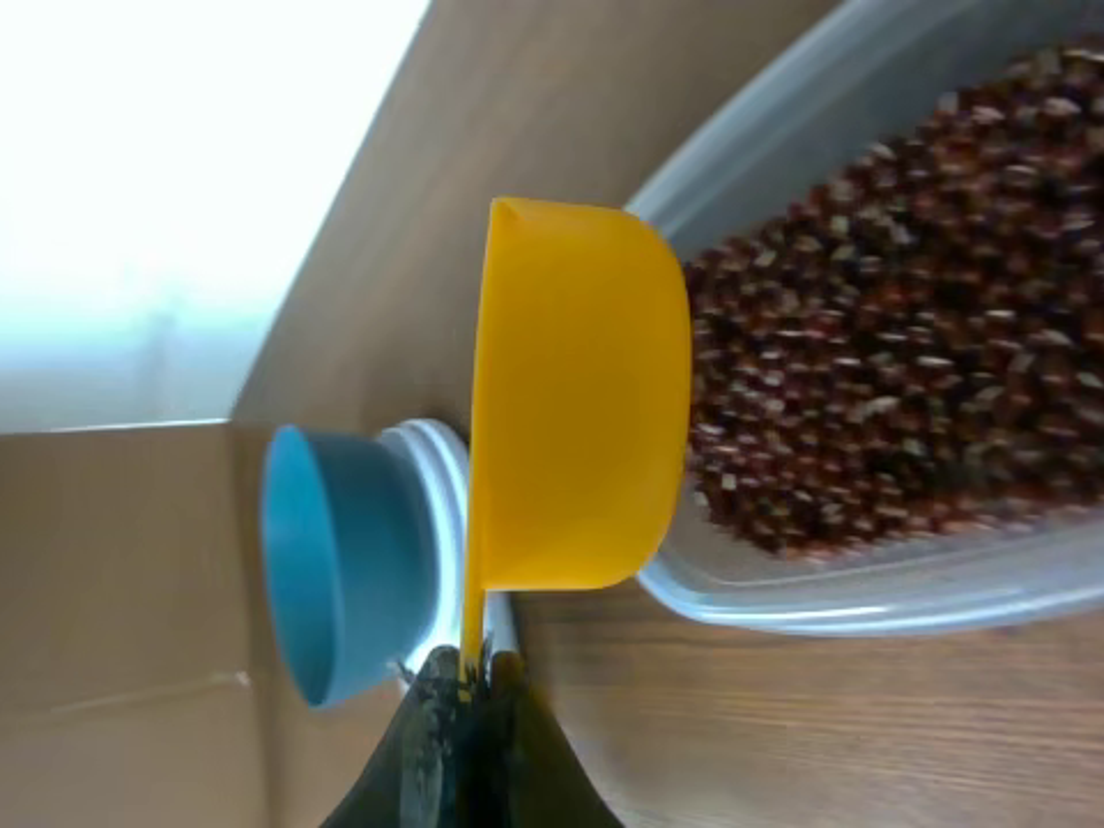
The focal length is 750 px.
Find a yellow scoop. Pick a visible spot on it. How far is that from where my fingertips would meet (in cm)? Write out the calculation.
Where the fingertips would meet: pixel (484, 687), depth ~ 9.5 cm
Yellow scoop: pixel (580, 387), depth ~ 10.6 cm
Forward = object depth - fingertip depth = 10.6 - 9.5 = 1.1 cm
Right of the fingertips ~ 1.4 cm
Down from the fingertips ~ -3.8 cm
Straight-line distance = sqrt(forward**2 + right**2 + down**2) = sqrt(1.1**2 + 1.4**2 + (-3.8)**2) = 4.2 cm
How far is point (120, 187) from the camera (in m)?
0.626
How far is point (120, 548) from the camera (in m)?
1.138
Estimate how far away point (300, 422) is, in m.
0.838
